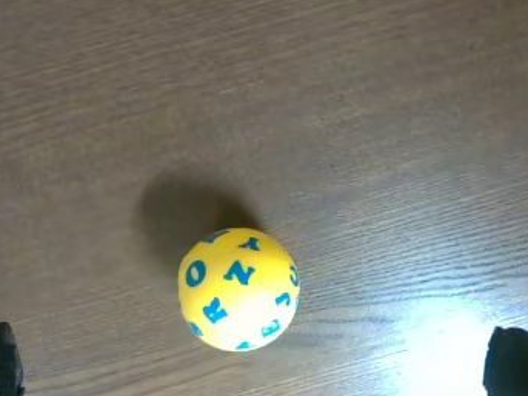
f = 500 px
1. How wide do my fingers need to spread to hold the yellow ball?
6.1 centimetres
